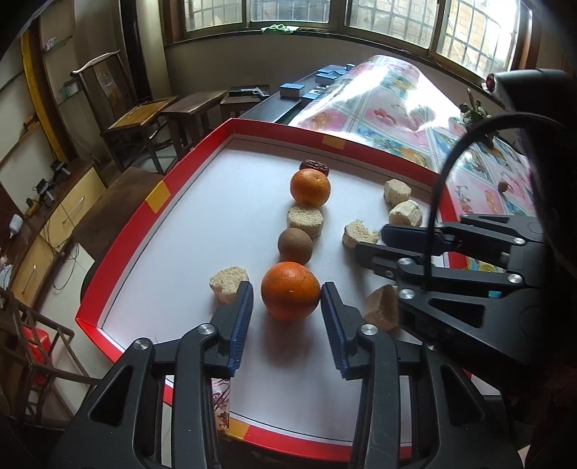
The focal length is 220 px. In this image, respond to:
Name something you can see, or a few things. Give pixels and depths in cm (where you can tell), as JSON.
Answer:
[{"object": "round fruit", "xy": [296, 245], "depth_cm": 14.2}, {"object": "rimmed tray", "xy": [119, 235]}, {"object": "date", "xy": [315, 167]}]

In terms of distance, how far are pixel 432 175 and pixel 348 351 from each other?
0.227 m

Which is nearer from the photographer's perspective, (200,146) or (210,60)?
(200,146)

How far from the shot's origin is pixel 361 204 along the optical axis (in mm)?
196

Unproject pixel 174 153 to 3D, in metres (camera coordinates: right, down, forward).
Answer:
(-0.854, -0.629, 1.464)

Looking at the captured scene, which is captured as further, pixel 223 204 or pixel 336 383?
pixel 223 204

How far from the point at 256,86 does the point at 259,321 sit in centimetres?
149.4

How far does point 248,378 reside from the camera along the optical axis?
0.111 meters

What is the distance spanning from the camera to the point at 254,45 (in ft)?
3.449

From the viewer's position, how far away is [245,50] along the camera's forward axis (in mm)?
1091

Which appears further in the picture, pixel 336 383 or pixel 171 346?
pixel 336 383

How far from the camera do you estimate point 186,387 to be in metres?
0.047

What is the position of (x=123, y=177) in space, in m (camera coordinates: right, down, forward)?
(-0.617, -0.221, 0.662)

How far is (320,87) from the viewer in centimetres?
38.1

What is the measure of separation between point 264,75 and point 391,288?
5.156ft

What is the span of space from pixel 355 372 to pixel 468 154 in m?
0.471

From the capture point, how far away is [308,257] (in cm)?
14.7

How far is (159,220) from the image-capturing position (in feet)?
0.562
